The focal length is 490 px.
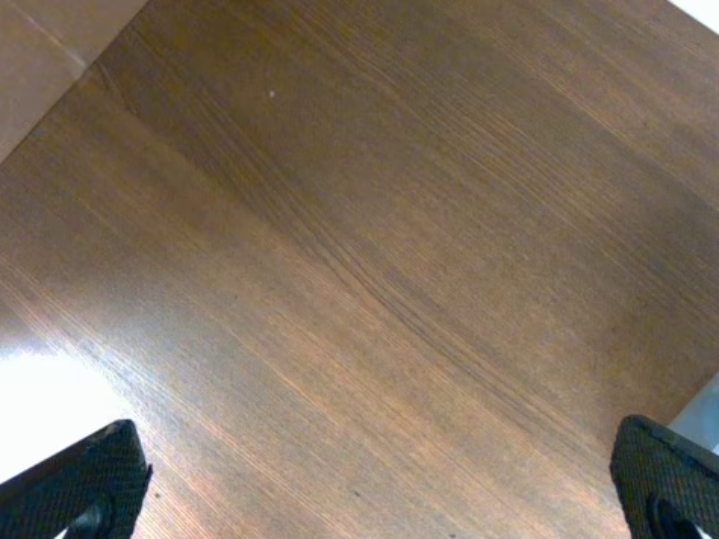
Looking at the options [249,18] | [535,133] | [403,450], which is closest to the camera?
[403,450]

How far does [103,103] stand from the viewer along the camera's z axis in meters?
0.505

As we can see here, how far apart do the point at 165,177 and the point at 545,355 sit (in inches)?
15.66

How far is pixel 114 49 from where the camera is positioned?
512 mm

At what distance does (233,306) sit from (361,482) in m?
0.197

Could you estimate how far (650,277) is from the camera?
43.8cm

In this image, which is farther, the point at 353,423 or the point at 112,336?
the point at 112,336

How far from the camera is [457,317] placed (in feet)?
1.469

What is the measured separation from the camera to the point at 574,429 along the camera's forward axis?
1.398 ft

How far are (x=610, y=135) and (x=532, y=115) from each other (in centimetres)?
7.8

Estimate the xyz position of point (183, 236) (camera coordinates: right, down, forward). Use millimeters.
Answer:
(-167, -31, 479)

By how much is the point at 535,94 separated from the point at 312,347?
324mm

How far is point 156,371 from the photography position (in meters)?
0.464

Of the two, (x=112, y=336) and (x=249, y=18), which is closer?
(x=112, y=336)

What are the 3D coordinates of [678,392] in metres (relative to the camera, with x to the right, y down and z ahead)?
(0.287, 0.111, 0.422)

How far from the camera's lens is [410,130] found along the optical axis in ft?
1.562

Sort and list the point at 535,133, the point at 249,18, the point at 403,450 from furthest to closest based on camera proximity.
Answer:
the point at 249,18 > the point at 535,133 > the point at 403,450

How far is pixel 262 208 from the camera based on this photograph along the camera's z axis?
0.477 metres

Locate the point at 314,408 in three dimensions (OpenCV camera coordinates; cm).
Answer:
(-4.0, 12.5, 44.7)

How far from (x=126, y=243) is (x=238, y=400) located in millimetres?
186

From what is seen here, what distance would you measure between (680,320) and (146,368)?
494 millimetres

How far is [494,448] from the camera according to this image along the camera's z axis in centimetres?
43.0
